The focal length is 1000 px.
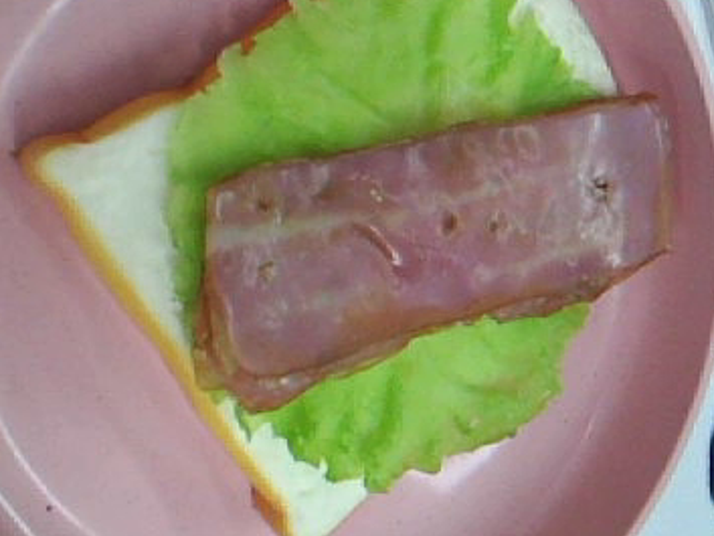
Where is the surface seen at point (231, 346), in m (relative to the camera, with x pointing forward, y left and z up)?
(0.206, 0.026, -0.016)

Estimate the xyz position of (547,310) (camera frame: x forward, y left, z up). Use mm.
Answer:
(245, -46, -10)

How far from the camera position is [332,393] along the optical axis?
0.739ft

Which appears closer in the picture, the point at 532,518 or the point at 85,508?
the point at 85,508

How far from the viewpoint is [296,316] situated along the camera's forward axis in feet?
0.70

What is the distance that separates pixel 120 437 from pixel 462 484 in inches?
3.62

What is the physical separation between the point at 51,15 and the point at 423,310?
104 mm

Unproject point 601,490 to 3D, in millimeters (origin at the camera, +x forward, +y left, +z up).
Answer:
(274, -64, -57)

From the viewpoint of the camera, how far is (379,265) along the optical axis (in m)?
0.22

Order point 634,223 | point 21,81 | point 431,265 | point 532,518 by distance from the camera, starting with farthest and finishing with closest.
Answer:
point 532,518, point 634,223, point 431,265, point 21,81

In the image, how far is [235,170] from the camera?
20.8cm

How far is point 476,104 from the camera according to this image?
23.1 cm

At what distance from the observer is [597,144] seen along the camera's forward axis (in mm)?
243

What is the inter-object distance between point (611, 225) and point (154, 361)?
0.11m

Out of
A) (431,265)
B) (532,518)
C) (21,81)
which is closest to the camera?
(21,81)

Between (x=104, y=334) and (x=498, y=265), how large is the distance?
9.1 cm

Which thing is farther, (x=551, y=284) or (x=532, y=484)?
(x=532, y=484)

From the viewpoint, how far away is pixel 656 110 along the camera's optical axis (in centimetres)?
24.9

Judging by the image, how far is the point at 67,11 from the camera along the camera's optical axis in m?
0.20

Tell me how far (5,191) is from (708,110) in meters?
0.17

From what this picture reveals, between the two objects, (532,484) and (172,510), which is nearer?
(172,510)

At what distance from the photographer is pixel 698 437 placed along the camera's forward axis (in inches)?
12.46

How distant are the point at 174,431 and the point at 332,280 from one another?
54 mm
